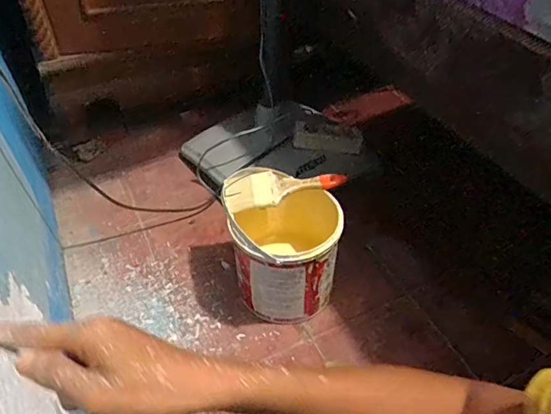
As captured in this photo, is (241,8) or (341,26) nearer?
(341,26)

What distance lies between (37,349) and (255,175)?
0.509 m

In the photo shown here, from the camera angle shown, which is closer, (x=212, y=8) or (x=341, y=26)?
(x=341, y=26)

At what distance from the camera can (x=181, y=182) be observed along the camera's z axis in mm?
1051

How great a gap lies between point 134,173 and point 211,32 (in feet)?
1.259

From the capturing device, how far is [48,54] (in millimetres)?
999

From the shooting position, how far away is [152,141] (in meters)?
1.182

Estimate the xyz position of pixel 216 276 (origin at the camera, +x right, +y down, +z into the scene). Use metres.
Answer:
(-0.113, 0.132, 0.868)

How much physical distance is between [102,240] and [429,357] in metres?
0.668

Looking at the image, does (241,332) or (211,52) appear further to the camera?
(211,52)

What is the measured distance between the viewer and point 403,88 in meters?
0.832

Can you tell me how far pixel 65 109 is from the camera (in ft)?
3.529

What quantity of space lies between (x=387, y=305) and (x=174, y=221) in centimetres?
46.2

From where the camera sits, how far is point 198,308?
32.08 inches

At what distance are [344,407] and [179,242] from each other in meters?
0.648

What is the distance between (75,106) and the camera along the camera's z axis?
108.6cm

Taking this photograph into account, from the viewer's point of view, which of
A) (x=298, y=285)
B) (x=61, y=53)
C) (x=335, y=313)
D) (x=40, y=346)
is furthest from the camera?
(x=61, y=53)

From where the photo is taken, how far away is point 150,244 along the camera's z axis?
92.3 cm

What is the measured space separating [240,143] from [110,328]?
2.584 feet

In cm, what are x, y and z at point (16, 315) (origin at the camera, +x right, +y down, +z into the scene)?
(-29.8, 12.5, 52.0)

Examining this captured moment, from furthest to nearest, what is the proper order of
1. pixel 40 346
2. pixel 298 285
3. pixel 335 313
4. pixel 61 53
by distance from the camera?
pixel 61 53 → pixel 335 313 → pixel 298 285 → pixel 40 346

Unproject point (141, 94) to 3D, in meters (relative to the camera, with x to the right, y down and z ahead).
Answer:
(-0.339, -0.283, 1.142)

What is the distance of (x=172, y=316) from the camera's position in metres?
0.804
